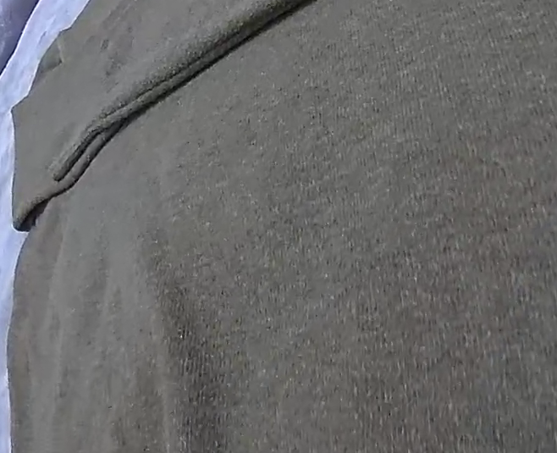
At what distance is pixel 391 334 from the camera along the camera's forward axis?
0.477ft

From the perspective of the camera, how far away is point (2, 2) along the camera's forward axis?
0.633 m

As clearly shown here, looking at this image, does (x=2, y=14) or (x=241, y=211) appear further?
(x=2, y=14)

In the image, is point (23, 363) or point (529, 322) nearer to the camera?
point (529, 322)

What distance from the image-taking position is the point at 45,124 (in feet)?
1.387

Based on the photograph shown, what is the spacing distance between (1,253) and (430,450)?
438 millimetres

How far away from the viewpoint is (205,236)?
220mm

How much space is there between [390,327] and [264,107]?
117mm

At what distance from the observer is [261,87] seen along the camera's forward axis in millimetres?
228

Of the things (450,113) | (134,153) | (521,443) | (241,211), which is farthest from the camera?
(134,153)

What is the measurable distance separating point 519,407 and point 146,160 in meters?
0.230

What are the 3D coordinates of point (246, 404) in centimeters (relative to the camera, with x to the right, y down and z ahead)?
(-1.2, 6.2, 17.6)

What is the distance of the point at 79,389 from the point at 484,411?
0.228m

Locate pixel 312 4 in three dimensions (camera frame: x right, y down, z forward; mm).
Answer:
(12, -105, 229)

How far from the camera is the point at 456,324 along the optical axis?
0.133m

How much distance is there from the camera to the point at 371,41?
0.193 m

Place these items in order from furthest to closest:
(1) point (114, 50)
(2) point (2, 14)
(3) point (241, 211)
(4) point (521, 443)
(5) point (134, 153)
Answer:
(2) point (2, 14)
(1) point (114, 50)
(5) point (134, 153)
(3) point (241, 211)
(4) point (521, 443)

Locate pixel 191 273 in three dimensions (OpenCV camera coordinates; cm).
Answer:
(-3.7, 1.9, 21.9)

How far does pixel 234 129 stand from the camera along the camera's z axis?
0.757 feet

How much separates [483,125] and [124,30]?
0.981 ft

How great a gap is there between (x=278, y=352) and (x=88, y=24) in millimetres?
385

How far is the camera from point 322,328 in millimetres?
163

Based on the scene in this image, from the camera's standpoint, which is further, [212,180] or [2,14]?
[2,14]
